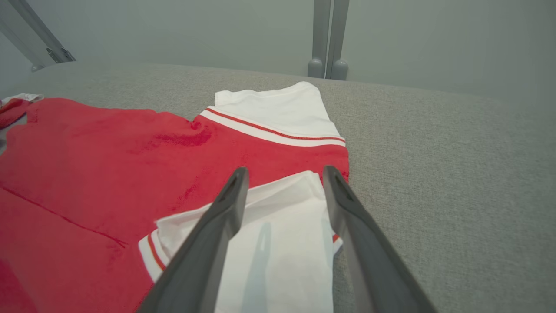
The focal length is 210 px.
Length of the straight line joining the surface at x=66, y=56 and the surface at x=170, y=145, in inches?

39.7 inches.

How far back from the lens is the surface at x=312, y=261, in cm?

13.9 centimeters.

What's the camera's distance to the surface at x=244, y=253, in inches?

5.8 inches.

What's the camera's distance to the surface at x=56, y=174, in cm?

21.8 centimeters.

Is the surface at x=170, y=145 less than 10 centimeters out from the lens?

Nope.

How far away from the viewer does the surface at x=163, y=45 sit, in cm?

66.6 centimeters.

